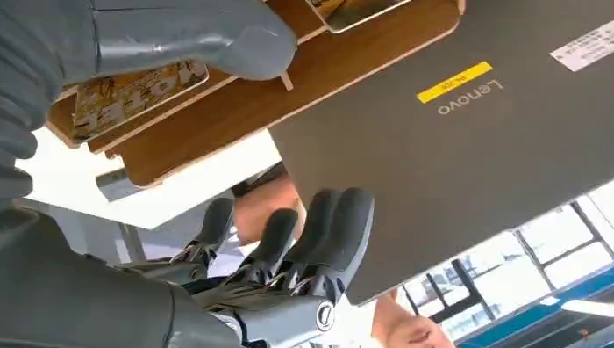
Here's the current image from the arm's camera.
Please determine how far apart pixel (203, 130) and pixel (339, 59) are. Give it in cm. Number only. 7.8
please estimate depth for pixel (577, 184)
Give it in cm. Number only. 27.2
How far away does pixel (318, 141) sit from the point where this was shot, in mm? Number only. 356
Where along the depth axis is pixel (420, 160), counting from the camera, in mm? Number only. 318
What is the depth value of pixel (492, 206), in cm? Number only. 28.2
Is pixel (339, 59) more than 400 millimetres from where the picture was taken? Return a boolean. false
